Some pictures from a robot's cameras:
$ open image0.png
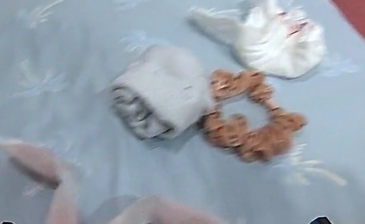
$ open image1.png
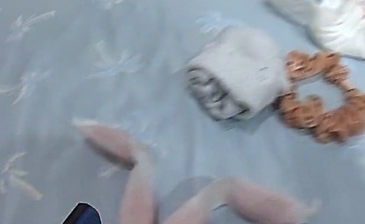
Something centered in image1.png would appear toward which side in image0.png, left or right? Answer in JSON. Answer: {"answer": "left"}
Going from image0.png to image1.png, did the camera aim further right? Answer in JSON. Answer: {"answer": "no"}
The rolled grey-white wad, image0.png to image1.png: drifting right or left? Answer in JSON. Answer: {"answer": "right"}
